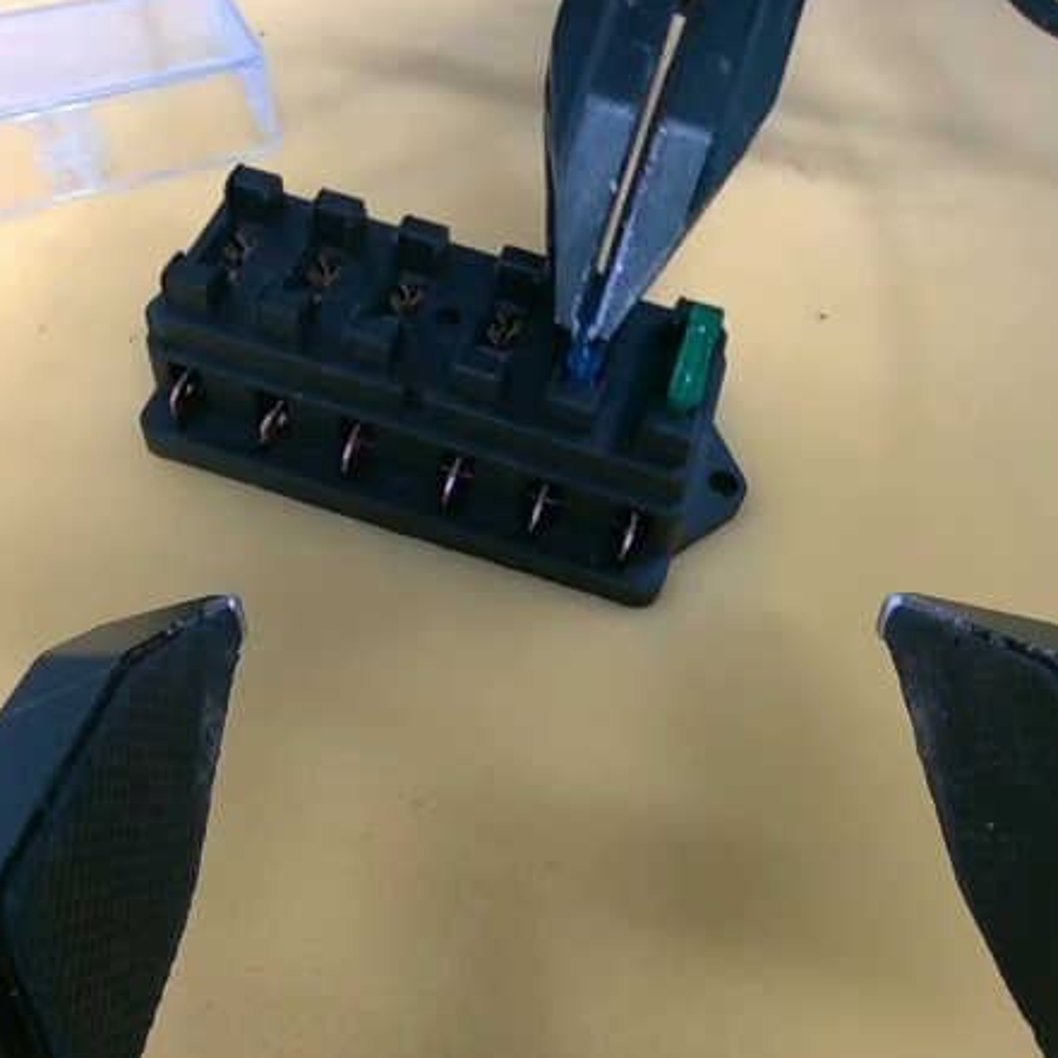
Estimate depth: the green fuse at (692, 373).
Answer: about 13.4 cm
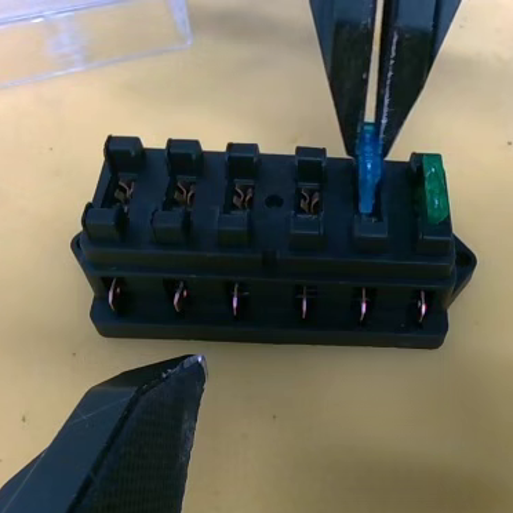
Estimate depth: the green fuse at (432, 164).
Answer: about 13.2 cm
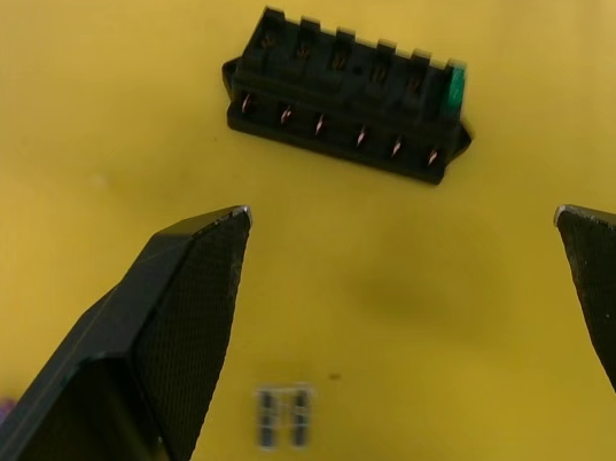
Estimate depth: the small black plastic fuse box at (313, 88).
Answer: about 17.0 cm
